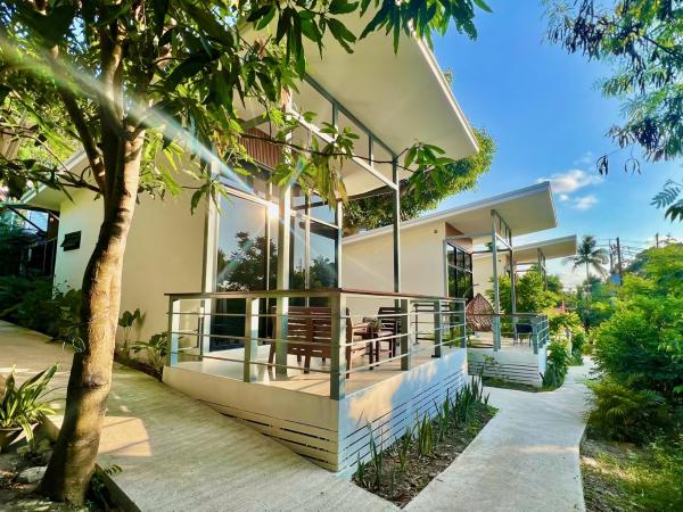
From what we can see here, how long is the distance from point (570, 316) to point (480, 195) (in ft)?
31.6

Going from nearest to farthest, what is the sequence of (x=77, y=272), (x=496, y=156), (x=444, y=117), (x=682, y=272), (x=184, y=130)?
(x=184, y=130), (x=682, y=272), (x=444, y=117), (x=77, y=272), (x=496, y=156)

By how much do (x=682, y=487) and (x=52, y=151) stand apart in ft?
18.2

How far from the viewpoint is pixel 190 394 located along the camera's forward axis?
13.7ft

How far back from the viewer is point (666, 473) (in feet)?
11.6

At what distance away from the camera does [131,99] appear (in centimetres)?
233

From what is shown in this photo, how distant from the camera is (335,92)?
5.46 meters

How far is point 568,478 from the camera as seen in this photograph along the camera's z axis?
351 centimetres

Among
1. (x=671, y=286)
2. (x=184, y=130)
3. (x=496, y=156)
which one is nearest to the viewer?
(x=184, y=130)

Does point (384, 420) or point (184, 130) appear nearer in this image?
point (184, 130)

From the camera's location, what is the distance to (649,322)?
6098mm

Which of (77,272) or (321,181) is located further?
(77,272)

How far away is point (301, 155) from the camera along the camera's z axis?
7.19 feet

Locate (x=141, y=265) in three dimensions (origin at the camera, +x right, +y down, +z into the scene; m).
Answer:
(-3.12, 0.15, 5.87)

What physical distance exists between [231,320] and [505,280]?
30.4 ft

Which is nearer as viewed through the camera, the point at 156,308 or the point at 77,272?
the point at 156,308

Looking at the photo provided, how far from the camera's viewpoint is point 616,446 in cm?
483

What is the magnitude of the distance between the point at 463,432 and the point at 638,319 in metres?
3.80

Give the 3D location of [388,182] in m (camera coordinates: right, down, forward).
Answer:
(0.83, -1.29, 6.59)

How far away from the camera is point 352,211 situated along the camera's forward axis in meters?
17.5

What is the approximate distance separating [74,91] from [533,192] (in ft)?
31.8

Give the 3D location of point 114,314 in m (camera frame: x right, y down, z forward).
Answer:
(-1.49, 0.38, 2.46)

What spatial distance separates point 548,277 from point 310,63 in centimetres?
1785
